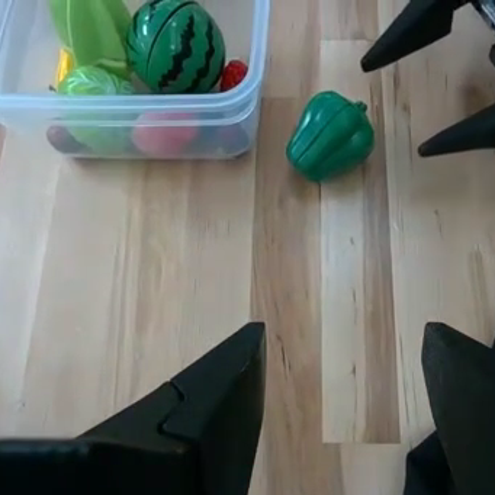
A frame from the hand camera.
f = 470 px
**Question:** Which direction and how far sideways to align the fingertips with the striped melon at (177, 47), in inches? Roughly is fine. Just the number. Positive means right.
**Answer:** -4

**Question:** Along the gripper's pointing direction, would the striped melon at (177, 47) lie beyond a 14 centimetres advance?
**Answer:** yes

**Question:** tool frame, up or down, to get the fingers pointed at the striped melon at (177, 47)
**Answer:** up

